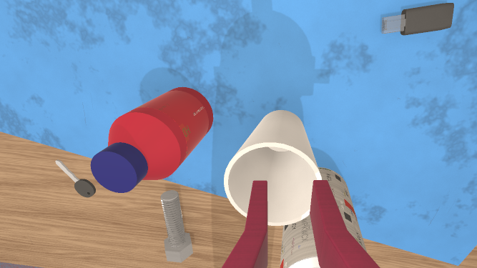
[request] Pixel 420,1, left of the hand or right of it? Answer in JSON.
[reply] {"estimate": "right"}
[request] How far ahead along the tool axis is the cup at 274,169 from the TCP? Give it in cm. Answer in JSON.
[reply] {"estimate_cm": 9}
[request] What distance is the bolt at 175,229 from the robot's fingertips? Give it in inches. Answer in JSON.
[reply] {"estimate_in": 9}
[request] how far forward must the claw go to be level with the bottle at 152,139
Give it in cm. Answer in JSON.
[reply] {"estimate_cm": 5}
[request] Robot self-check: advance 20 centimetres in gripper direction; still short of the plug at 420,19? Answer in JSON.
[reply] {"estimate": false}
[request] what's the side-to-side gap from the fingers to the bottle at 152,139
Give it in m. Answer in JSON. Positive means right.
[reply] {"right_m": -0.09}
